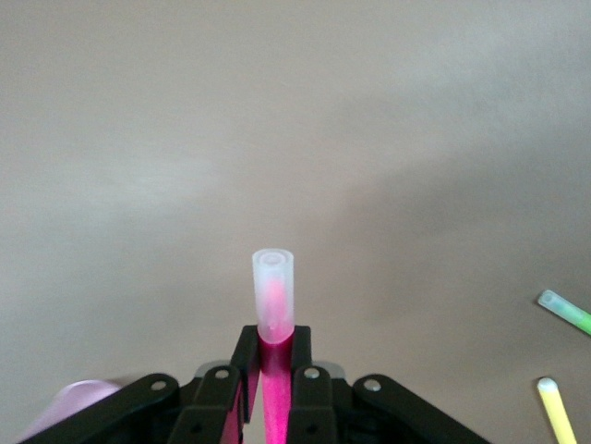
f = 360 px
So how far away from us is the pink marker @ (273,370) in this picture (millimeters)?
I'd say 150 mm.
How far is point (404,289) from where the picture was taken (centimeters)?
Somewhere near 33.1 cm.
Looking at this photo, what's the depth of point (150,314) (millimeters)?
340 mm.
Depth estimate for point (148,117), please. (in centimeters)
I'd say 30.3 cm.
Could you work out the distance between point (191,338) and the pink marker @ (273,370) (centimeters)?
The distance is about 22.0 cm.
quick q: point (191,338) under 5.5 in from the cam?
No.
